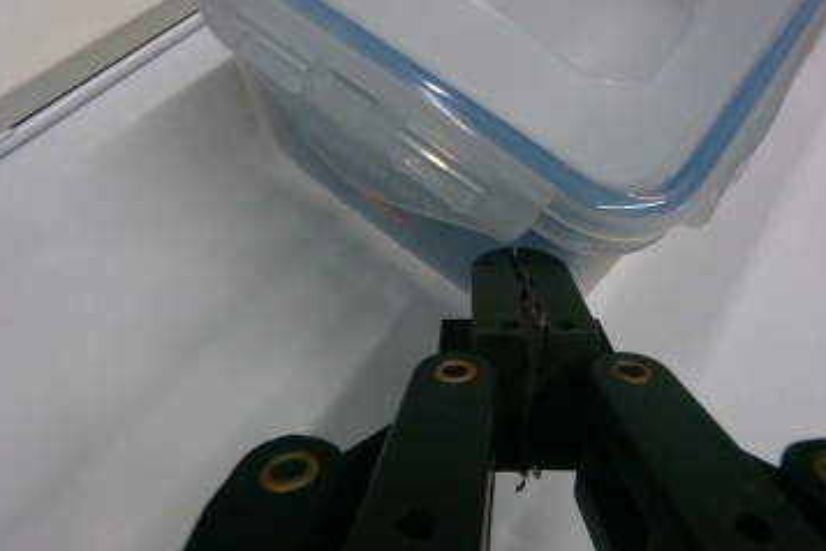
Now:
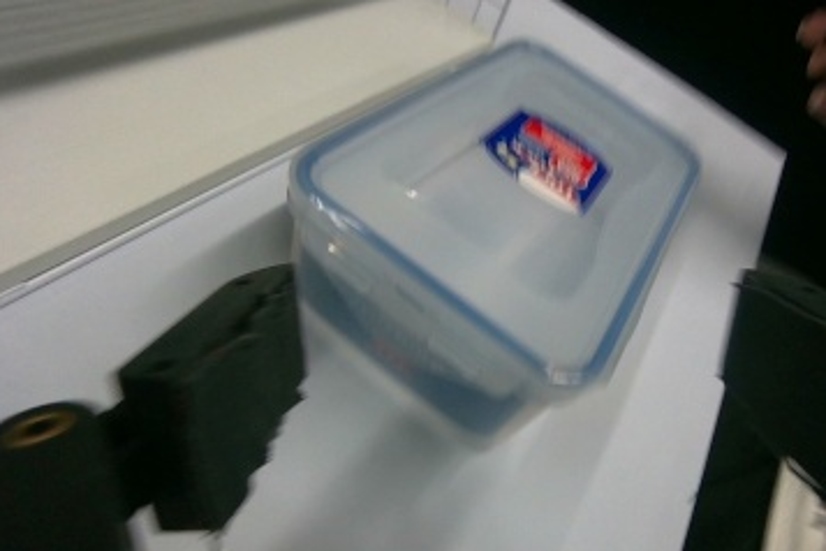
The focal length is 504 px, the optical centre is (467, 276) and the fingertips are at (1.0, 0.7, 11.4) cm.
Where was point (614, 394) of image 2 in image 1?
[741, 232]
